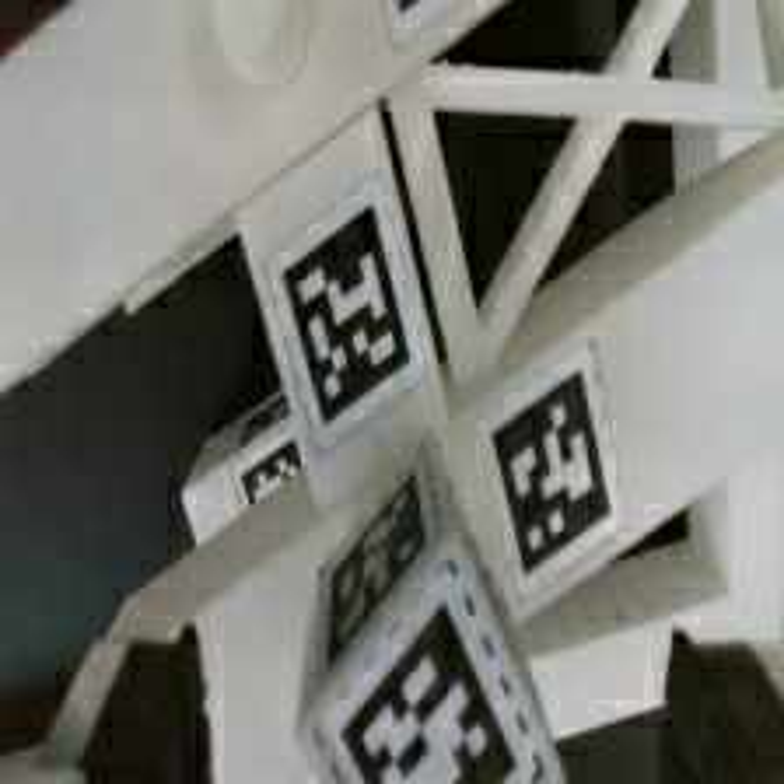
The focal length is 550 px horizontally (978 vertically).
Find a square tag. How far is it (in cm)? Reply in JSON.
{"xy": [551, 460], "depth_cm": 11.7}
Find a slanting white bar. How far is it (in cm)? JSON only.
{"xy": [477, 92], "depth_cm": 11.4}
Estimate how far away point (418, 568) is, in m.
0.08
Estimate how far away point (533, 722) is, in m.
0.09
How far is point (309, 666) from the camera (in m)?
0.09
